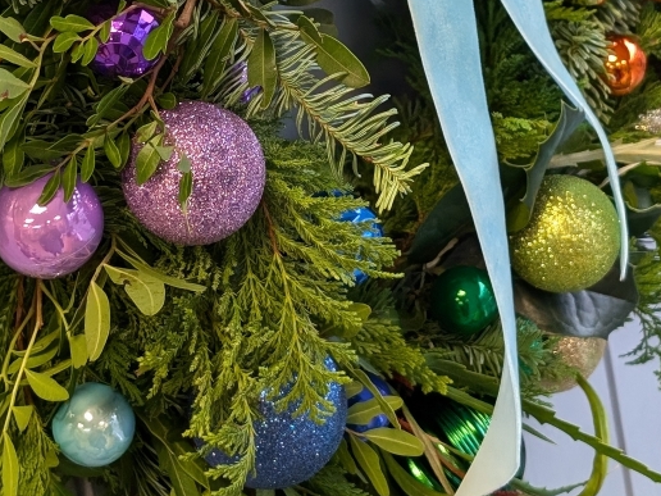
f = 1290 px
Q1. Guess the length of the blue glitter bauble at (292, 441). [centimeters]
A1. 5.3 cm

